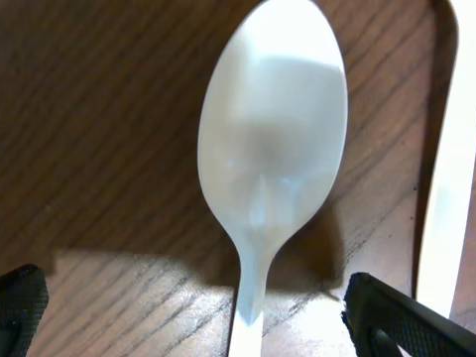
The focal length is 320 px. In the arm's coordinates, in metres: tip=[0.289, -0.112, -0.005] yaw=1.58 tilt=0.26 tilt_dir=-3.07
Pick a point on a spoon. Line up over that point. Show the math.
Spoon: pixel (272, 130)
Where the gripper would land: (193, 282)
Offset right in the image ≈ 0.021 m
Offset up in the image ≈ 0.049 m
Image right, in the arm's axes = (cos(yaw), sin(yaw)) = (cos(1.58), sin(1.58)) = (-0.009, 1.000)
Image up, in the arm's axes = (-sin(yaw), cos(yaw)) = (-1.000, -0.009)
Move = offset right · image right + offset up · image up = 0.021 · (-0.009, 1.000) + 0.049 · (-1.000, -0.009) = (-0.049, 0.021) m
New position = tip + move = (0.289, -0.112) + (-0.049, 0.021) = (0.240, -0.091) m
Length of the move = √((-0.049)² + 0.021²) = 0.053 m
Lined up before the move (within 0.02 m)? 0.053 ≥ 0.02, so no
